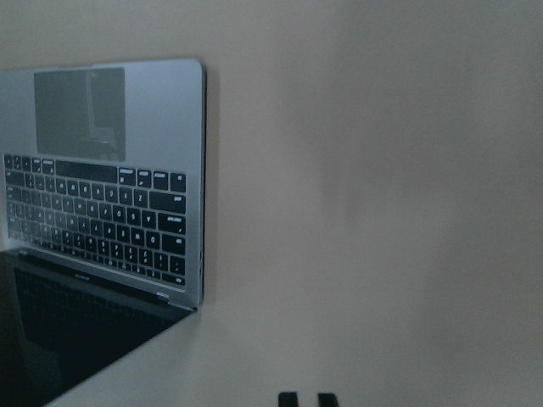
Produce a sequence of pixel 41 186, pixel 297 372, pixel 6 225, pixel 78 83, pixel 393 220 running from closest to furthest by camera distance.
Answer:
pixel 393 220 → pixel 297 372 → pixel 78 83 → pixel 41 186 → pixel 6 225

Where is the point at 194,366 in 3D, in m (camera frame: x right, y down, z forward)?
(-0.072, 0.151, 0.361)

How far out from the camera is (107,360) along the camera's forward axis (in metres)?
0.268

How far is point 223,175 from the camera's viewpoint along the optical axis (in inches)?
12.55

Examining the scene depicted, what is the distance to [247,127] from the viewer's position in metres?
0.302

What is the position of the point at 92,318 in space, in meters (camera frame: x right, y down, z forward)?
(-0.149, 0.096, 0.325)

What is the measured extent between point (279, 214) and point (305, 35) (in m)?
0.129

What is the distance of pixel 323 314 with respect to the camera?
0.291m

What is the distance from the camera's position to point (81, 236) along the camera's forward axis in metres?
0.402

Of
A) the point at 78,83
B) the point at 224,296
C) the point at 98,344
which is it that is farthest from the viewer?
the point at 78,83

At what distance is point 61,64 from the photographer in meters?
0.399

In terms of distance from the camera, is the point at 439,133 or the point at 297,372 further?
the point at 297,372

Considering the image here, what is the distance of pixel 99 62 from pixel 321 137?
9.37 inches

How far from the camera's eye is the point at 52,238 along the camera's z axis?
428 millimetres

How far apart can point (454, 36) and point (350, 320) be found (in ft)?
0.640

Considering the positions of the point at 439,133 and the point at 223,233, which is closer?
the point at 439,133

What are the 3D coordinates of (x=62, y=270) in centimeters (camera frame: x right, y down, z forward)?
(-22.8, 7.4, 42.6)

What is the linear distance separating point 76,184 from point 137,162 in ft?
0.294

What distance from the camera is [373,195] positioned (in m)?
0.262

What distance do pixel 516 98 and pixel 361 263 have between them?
0.445ft

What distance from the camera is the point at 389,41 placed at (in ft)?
0.806

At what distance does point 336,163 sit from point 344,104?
1.56 inches
